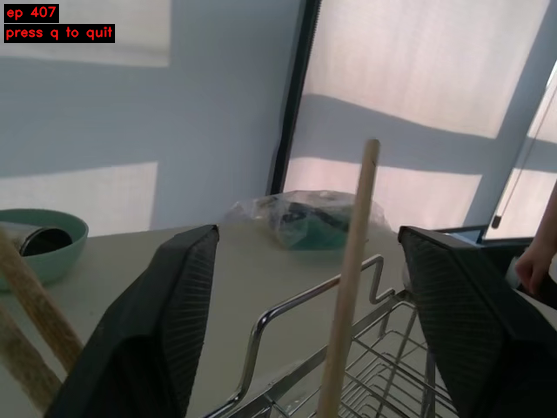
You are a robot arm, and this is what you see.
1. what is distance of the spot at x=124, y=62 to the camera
64.0 cm
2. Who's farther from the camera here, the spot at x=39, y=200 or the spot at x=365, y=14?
the spot at x=365, y=14
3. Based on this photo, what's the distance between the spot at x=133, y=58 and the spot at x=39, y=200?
31.8 cm
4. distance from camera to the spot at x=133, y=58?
64.9 cm
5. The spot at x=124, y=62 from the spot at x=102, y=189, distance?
25.2 cm
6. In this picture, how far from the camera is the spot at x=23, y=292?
11.0 cm
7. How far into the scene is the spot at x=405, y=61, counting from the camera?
106.4 cm
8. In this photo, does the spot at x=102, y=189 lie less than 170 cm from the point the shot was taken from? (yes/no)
yes
